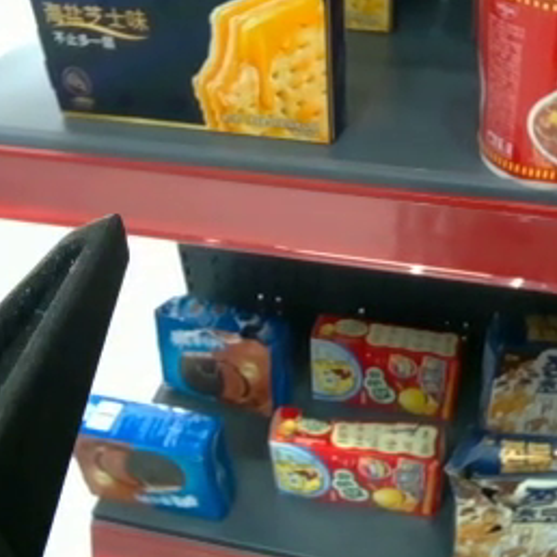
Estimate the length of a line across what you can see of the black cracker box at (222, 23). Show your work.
True span ≈ 14.5 cm
Endpoints: (36, 17), (342, 28)
Span in the image = sqrt((342 - 36)^2 + (28 - 17)^2) = 306 px
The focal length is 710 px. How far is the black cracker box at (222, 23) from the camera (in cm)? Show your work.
Depth = focal length * true span / span in the image = 710 * 14.5 / 306 = 33.6 cm
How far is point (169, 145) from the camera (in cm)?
31.9
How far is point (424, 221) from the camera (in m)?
0.295
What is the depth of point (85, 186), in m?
0.318
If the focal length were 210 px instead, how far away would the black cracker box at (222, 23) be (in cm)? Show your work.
Depth = focal length * true span / span in the image = 210 * 14.5 / 306 = 10.0 cm
